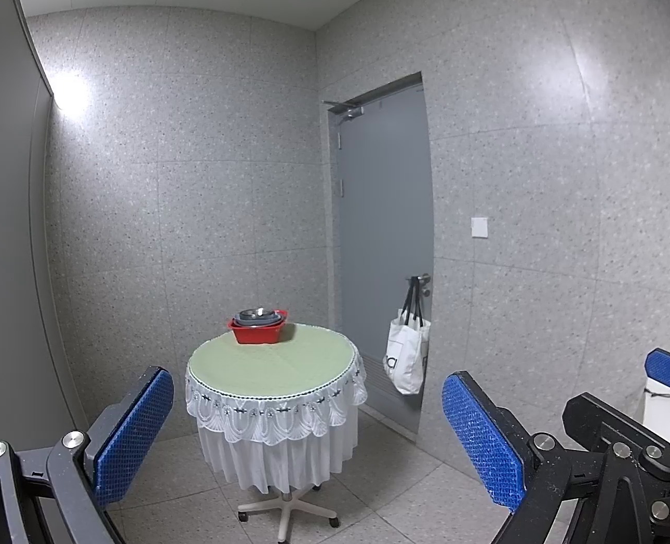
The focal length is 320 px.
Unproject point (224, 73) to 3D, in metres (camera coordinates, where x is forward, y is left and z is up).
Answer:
(1.755, 0.694, 1.316)

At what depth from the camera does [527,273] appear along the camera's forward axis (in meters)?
1.237

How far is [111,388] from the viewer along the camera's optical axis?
157.1 centimetres

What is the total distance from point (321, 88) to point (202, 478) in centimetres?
280.1

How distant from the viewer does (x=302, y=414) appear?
852 mm

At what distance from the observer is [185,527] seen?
1.097 metres

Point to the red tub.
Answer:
(258, 329)

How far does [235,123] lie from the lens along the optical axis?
1860 millimetres

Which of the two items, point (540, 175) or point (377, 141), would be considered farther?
point (377, 141)

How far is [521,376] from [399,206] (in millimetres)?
1185

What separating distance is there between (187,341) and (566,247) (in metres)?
2.079

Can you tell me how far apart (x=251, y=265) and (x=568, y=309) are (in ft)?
5.892

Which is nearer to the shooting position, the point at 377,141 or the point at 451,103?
the point at 451,103

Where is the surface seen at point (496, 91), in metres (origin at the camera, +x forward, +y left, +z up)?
(1.182, -0.758, 0.815)

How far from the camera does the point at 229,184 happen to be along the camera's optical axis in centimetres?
189.6

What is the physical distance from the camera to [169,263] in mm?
1740

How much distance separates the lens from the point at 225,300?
195.6 cm

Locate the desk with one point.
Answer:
(274, 357)

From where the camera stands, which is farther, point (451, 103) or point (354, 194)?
point (354, 194)
